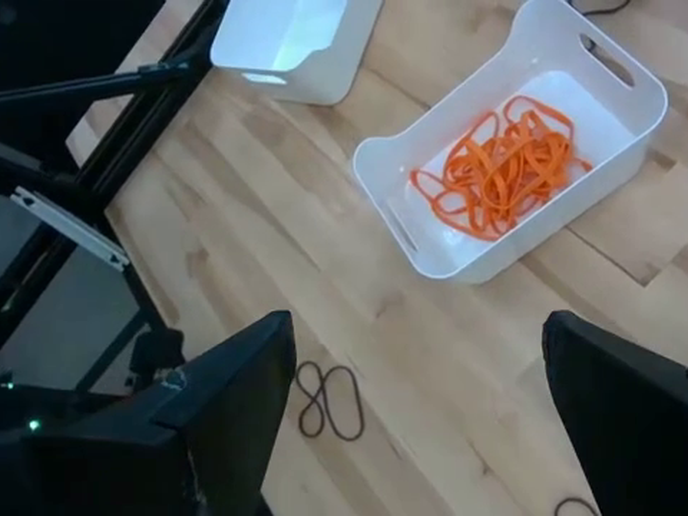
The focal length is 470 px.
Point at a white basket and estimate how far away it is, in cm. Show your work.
Position in the image: (291, 42)
Edges: (211, 52), (361, 52)
Apparent span = 361 - 211 = 150 px
Actual span ≈ 16.0 cm
Distance from the camera = focal length * actual span / apparent span = 470 * 16.0 / 150 = 50.1 cm
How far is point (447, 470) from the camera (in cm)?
36.8
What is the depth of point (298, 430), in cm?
43.5
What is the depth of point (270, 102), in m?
0.554
